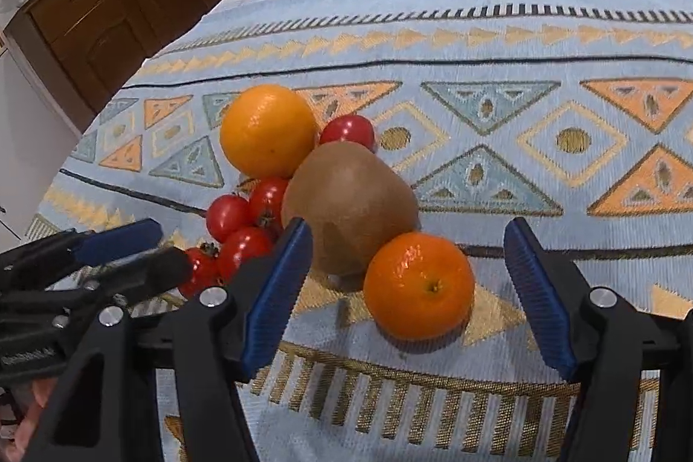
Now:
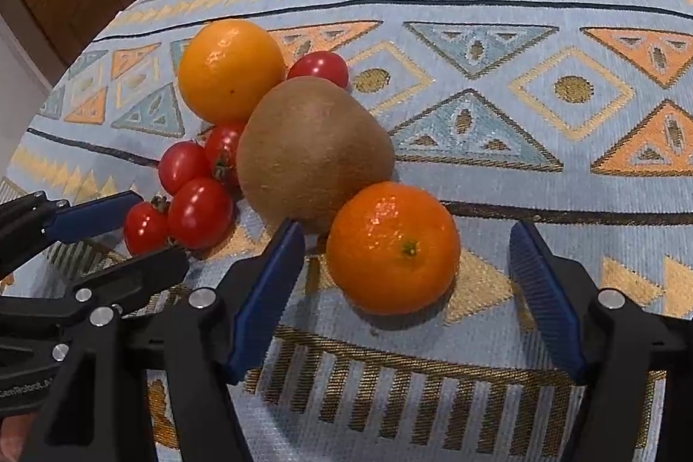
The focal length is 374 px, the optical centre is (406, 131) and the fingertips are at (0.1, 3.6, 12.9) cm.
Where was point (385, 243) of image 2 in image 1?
[412, 281]
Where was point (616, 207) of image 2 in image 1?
[609, 244]
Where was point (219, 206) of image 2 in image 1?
[265, 252]
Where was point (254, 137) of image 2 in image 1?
[300, 196]
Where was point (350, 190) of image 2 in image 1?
[383, 239]
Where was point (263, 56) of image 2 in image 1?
[298, 120]
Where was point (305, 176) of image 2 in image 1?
[345, 229]
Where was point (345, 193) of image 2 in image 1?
[378, 242]
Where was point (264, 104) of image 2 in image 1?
[307, 168]
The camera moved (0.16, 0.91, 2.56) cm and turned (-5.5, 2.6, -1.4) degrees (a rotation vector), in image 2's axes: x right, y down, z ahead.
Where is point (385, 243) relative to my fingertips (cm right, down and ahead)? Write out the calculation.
Match in image 1: (412, 281)
Lens distortion: small
Corrected for the turn = (412, 281) rotated by (5.5, -2.6, 1.4) degrees = (392, 241)
Shift in x = 392 - 385 = 7 px, too small to triangulate
Depth by eye ≈ 10.1 cm
Right of the camera = (x - centre x) * depth / focal length = (385 - 406) * 10.1 / 374 = -0.6 cm
Down from the camera = (y - centre y) * depth / focal length = (243 - 131) * 10.1 / 374 = 3.0 cm
Offset = (right, down, depth) - fingertips = (-0.6, 3.0, 10.1) - (0.1, 3.6, 12.9) = (-0.7, -0.6, -2.8) cm
If I closed now, would that point be between the fingertips? maybe
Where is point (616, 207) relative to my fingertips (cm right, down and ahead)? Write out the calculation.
Match in image 1: (609, 244)
Lens distortion: too large to triangulate
Depth by eye ≈ 12.7 cm
Right of the camera ≈ 8.2 cm
Down from the camera ≈ 2.9 cm
Offset = (right, down, depth) - fingertips = (8.2, 2.9, 12.7) - (0.1, 3.6, 12.9) = (8.1, -0.7, -0.2) cm
If I closed now, would that point be between the fingertips? no
